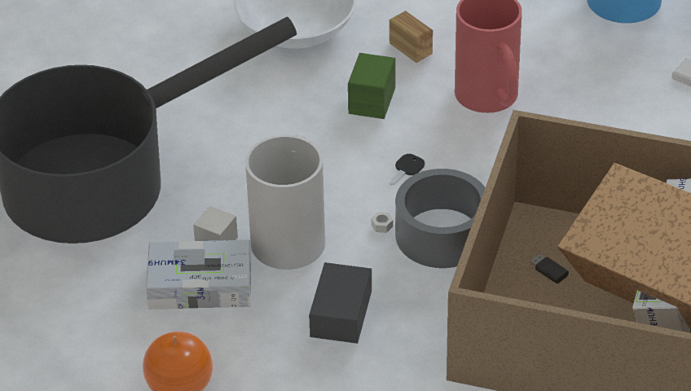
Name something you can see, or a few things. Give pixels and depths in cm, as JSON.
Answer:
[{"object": "block", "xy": [215, 226], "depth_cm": 218.8}, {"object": "bowl", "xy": [303, 14], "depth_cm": 247.4}]

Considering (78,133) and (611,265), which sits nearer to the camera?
(611,265)

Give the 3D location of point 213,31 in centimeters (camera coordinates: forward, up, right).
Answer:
(246.1, 18.4, -14.7)

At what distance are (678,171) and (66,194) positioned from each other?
0.602 metres

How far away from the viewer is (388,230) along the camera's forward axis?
222.3 centimetres

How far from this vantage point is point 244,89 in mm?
2388

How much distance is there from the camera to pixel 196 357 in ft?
6.661

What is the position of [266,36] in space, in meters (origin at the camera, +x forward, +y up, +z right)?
(2.267, 0.164, -0.081)

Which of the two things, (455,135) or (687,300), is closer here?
(687,300)

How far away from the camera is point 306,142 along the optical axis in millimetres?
2157

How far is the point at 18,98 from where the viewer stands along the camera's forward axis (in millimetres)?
2265

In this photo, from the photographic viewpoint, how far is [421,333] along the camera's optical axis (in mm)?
2120

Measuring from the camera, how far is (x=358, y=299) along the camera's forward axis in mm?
2110

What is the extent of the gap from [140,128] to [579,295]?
49.4 centimetres

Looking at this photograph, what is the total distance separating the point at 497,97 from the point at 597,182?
0.186 metres

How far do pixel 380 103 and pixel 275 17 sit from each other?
208 mm

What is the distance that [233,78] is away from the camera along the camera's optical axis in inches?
94.54

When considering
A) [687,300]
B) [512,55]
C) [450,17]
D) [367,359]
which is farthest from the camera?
[450,17]
